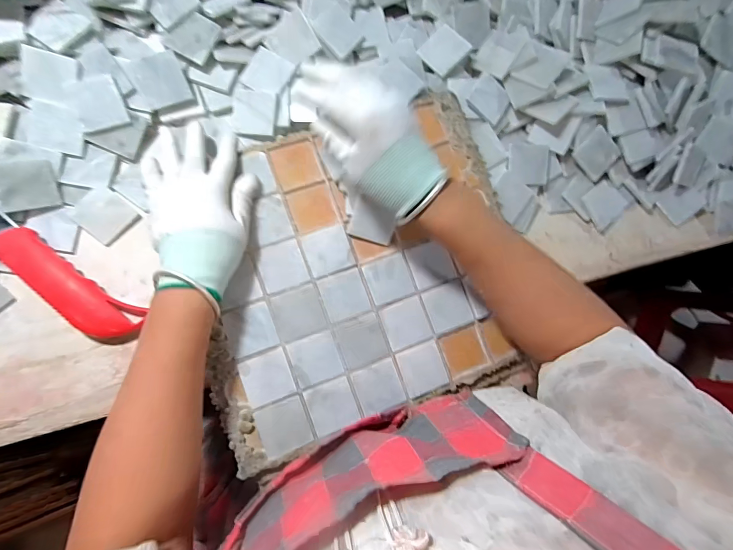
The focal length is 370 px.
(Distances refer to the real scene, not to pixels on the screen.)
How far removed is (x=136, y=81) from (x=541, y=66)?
1.488 feet

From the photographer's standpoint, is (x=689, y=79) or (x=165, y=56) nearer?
(x=165, y=56)

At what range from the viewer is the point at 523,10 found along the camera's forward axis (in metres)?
0.46

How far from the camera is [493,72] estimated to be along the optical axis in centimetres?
45.4

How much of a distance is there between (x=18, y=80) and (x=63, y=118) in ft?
0.18

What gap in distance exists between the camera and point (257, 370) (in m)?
0.37

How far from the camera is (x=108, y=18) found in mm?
396

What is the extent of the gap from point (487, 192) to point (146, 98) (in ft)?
1.29

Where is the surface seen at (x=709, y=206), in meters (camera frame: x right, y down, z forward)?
(0.469, -0.094, 0.505)

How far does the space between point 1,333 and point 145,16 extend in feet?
1.18

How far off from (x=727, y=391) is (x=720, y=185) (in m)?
0.64

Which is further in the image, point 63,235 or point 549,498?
point 63,235

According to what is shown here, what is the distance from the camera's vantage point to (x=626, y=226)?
0.49 m

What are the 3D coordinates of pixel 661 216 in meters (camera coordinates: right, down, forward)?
(0.399, -0.080, 0.499)

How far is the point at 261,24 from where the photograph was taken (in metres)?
0.43

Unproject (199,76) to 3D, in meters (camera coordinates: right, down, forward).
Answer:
(-0.190, -0.225, 0.419)

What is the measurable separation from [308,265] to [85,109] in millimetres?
284

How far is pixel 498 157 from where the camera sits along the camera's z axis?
45.6 centimetres

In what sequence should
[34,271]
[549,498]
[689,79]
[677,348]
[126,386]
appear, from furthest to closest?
[677,348]
[689,79]
[34,271]
[126,386]
[549,498]

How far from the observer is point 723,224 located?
50.8cm

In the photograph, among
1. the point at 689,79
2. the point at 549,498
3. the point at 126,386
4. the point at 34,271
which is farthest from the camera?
the point at 689,79

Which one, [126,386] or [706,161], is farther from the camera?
[706,161]

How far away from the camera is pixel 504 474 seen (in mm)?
222
